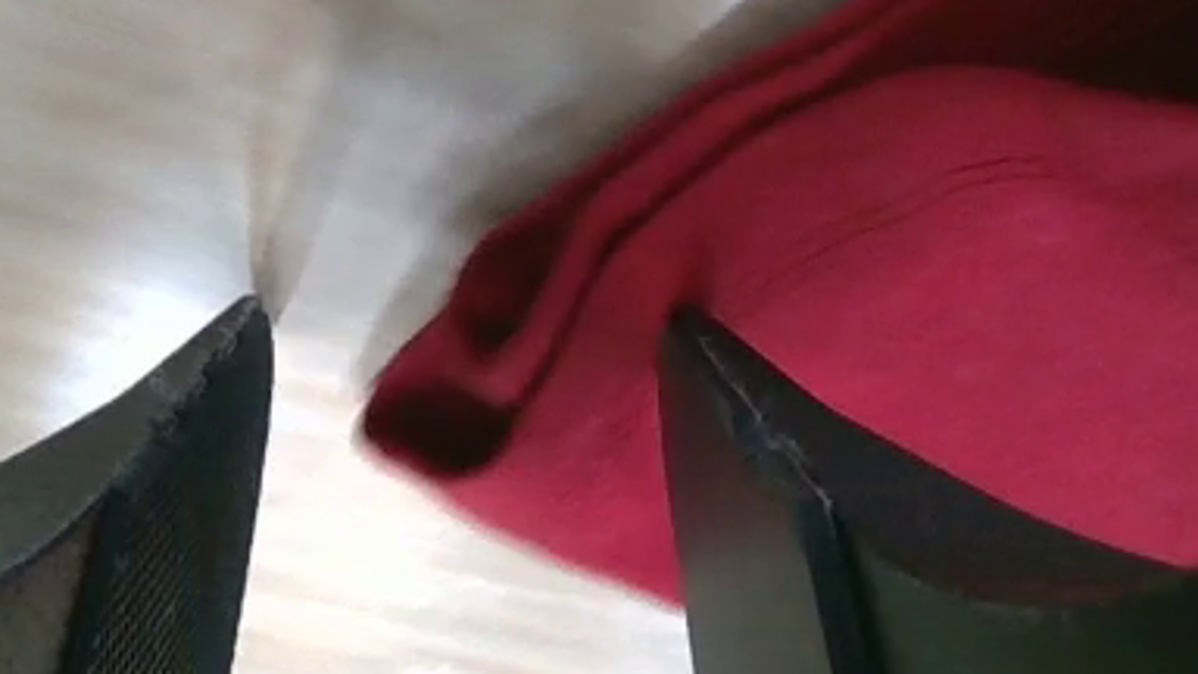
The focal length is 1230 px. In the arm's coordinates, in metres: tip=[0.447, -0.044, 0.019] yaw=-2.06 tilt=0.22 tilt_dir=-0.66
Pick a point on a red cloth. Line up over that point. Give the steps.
Red cloth: pixel (1112, 207)
Going straight down, the gripper lands at: (474, 334)
Error right in the picture: about 0.069 m
Error up in the picture: about 0.023 m
Picture right, in the arm's axes = (cos(yaw), sin(yaw)) = (cos(-2.06), sin(-2.06)) = (-0.470, -0.883)
Picture up, in the arm's axes = (-sin(yaw), cos(yaw)) = (0.883, -0.470)
Move = error right * picture right + error up * picture up = 0.069 * (-0.470, -0.883) + 0.023 * (0.883, -0.470) = (-0.012, -0.072) m
Target = tip + move = (0.447, -0.044) + (-0.012, -0.072) = (0.435, -0.116) m
Distance to move = sqrt((-0.012)^2 + (-0.072)^2) = 0.073 m
Lined up already (within 0.02 m)? 0.073 >= 0.02, so no
